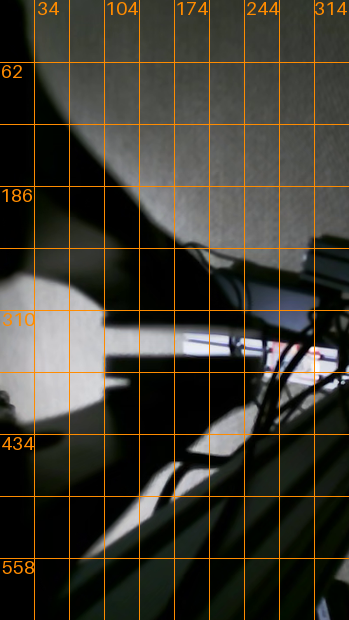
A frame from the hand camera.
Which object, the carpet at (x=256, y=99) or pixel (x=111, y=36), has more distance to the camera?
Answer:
pixel (x=111, y=36)
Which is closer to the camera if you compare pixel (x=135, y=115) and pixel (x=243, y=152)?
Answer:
pixel (x=243, y=152)
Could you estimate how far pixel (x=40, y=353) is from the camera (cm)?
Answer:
118.8 cm
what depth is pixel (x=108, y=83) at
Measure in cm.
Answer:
85.5 cm
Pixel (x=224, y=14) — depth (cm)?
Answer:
65.7 cm
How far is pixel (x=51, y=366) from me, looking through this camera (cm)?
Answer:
114.9 cm
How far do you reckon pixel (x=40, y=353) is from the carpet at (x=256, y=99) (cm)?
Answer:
92.6 cm
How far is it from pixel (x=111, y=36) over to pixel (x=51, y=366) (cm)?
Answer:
83.3 cm
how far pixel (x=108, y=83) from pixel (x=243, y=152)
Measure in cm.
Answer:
39.3 cm
